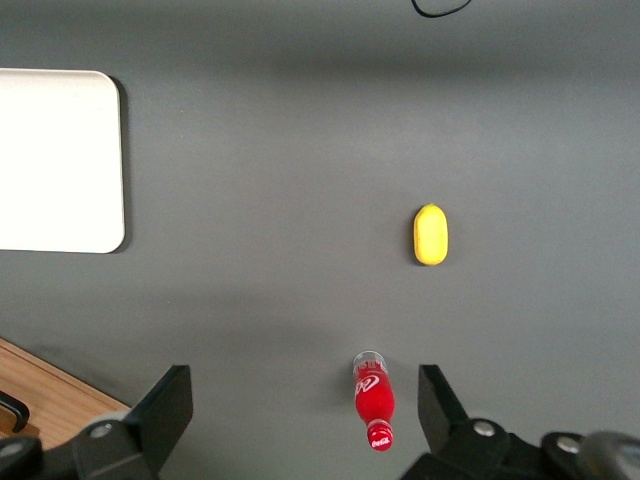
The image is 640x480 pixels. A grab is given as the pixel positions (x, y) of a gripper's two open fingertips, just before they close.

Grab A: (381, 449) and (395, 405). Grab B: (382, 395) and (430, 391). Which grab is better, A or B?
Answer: A

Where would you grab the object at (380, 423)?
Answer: [[356, 423], [397, 416]]

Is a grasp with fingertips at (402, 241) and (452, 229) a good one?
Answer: Yes

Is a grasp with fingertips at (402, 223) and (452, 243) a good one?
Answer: Yes

